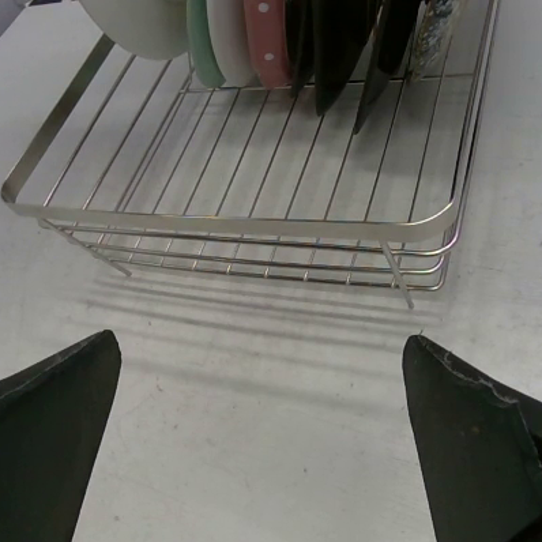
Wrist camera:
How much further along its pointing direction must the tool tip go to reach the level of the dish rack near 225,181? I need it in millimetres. around 283mm
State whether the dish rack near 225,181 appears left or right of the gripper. left
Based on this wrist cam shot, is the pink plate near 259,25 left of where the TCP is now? yes
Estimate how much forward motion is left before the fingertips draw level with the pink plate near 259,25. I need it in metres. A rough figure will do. around 0.30m
